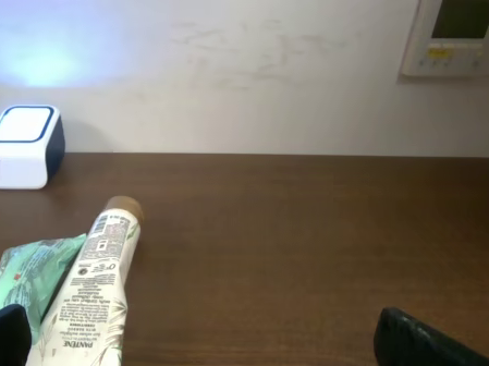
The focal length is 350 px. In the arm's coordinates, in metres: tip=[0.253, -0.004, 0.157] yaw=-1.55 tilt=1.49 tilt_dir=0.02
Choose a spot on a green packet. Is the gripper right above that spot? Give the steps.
Green packet: pixel (35, 263)
Going straight down, the gripper lands: below the picture
Error right in the picture ≈ -0.138 m
Error up in the picture ≈ 0.163 m
Picture right, in the arm's axes = (cos(yaw), sin(yaw)) = (cos(-1.55), sin(-1.55)) = (0.021, -1.000)
Picture up, in the arm's axes = (-sin(yaw), cos(yaw)) = (1.000, 0.021)
Move = error right · picture right + error up · picture up = -0.138 · (0.021, -1.000) + 0.163 · (1.000, 0.021) = (0.160, 0.141) m
New position = tip + move = (0.253, -0.004) + (0.160, 0.141) = (0.413, 0.137) m
Distance to move = √(0.160² + 0.141²) = 0.213 m
Lined up (within 0.02 m)? 0.213 ≥ 0.02, so no
